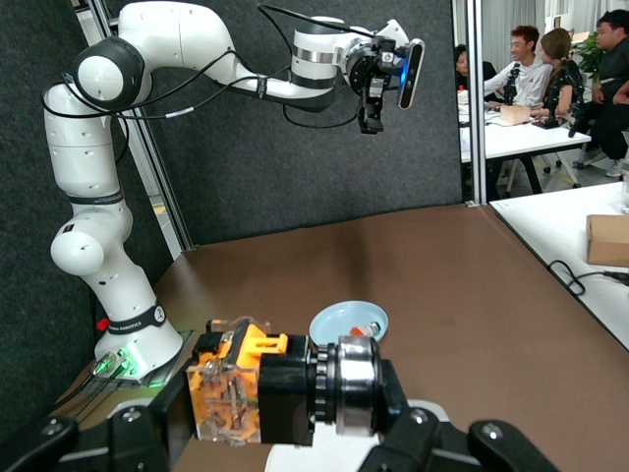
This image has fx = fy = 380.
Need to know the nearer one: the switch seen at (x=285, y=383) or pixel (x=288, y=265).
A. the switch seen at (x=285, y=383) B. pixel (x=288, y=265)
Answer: A
